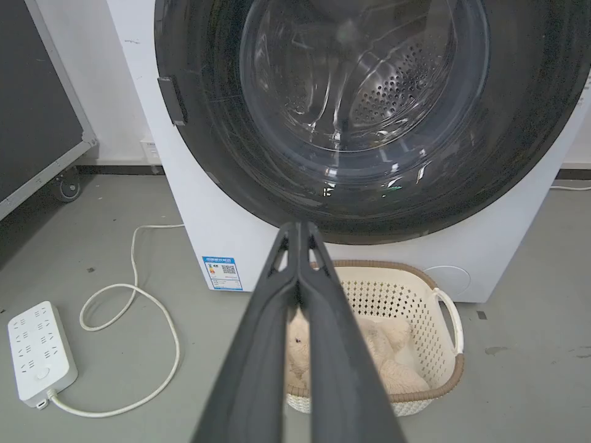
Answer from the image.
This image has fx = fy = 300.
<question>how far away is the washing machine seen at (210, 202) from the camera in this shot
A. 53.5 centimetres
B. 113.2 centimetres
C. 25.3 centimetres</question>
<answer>A.</answer>
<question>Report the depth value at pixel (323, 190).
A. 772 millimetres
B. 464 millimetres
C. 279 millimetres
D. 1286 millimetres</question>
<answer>B.</answer>
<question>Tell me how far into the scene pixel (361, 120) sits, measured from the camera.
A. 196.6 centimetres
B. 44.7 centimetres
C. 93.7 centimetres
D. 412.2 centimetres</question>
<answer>B.</answer>
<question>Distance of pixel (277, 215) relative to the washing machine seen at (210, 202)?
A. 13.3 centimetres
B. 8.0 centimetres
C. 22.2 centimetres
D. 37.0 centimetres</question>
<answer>A.</answer>
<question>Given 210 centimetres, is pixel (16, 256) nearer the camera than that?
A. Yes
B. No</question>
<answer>A.</answer>
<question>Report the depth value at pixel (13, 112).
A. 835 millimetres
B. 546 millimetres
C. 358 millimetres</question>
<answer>A.</answer>
